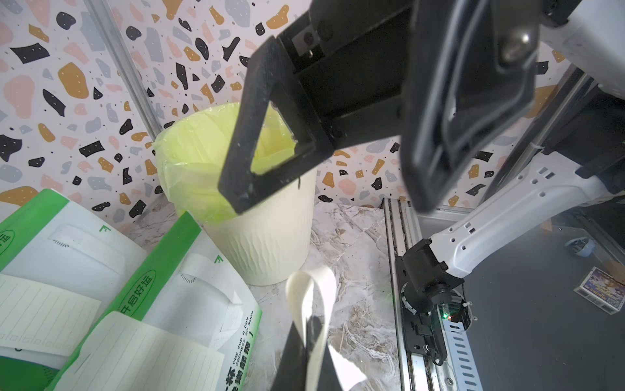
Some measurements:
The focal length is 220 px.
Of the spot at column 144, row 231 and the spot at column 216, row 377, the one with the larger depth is the spot at column 144, row 231.
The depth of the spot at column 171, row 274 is 9.5 inches.
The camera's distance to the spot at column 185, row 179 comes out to 11.1 inches.
